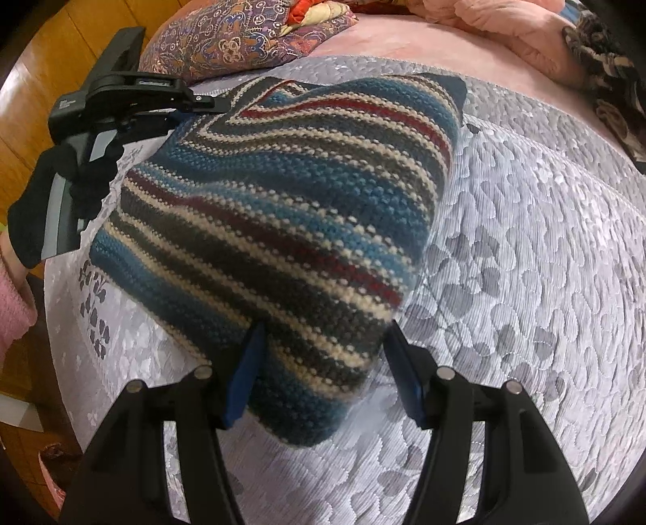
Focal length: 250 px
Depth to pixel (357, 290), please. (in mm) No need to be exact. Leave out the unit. 103
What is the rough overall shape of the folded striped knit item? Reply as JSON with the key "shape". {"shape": "rectangle"}
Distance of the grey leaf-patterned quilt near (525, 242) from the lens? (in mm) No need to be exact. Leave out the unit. 148
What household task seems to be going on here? Folding knitwear
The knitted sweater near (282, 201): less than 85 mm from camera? no
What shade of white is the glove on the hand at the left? The glove is black, not white
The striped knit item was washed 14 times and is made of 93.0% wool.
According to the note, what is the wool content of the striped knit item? 93.0%
